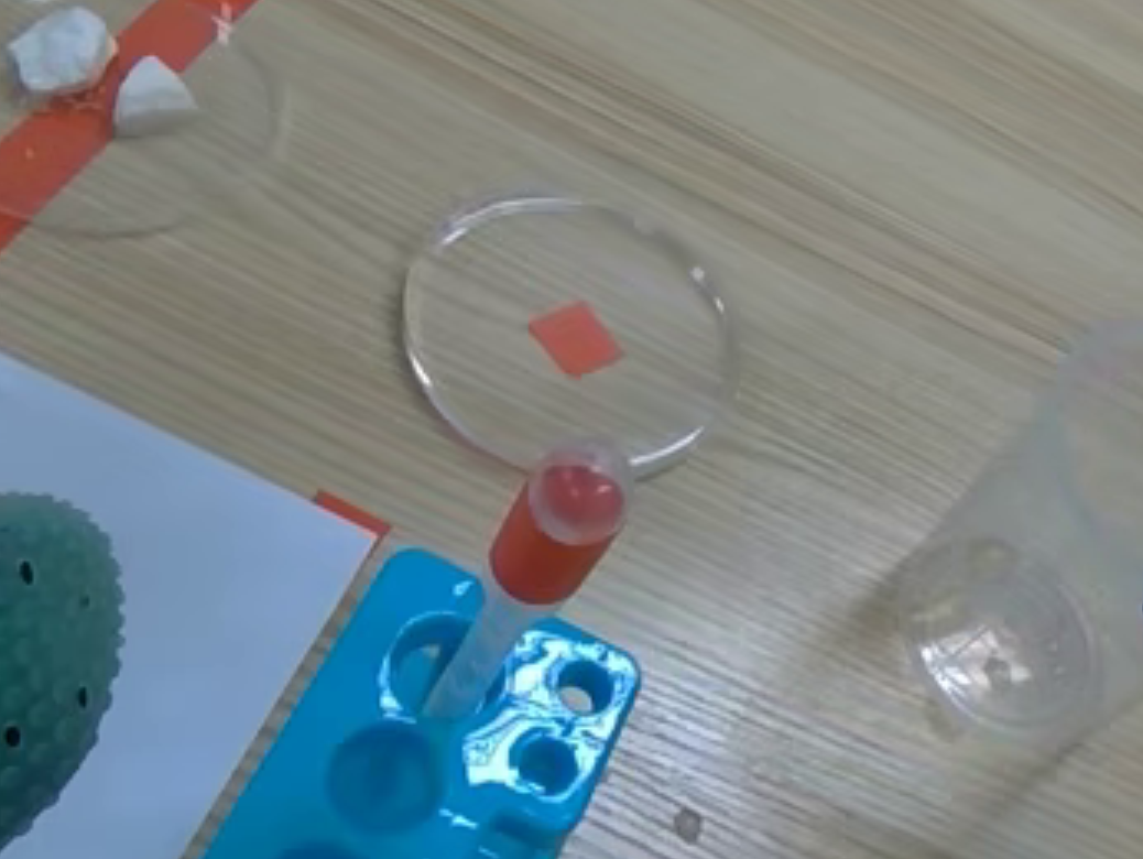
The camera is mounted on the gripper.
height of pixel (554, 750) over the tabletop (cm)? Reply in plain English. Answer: It's 6.9 cm up.
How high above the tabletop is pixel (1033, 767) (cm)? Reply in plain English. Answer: It's 0.0 cm up.
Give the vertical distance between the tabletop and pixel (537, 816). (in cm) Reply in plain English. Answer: Its height is 7.0 cm.
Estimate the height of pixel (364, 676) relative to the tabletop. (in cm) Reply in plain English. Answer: It's 7.1 cm up.
